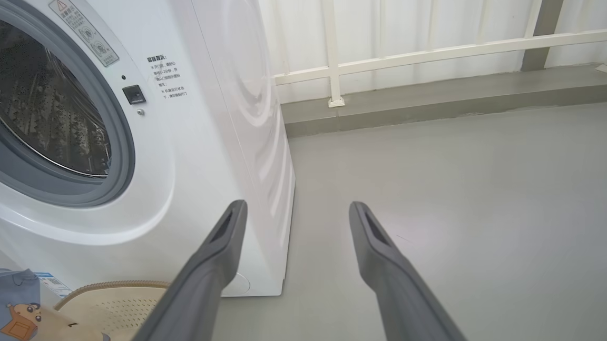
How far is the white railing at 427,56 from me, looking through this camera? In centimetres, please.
Its depth is about 103.9 centimetres.

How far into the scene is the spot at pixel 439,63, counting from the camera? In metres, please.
1.135 metres.

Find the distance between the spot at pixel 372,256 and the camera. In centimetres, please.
Somewhere near 8.0 centimetres.

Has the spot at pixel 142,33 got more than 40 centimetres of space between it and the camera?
No

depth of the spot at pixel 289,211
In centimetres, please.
Roughly 71.4 centimetres from the viewpoint.

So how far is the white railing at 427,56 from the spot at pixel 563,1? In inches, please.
It comes to 19.1 inches.

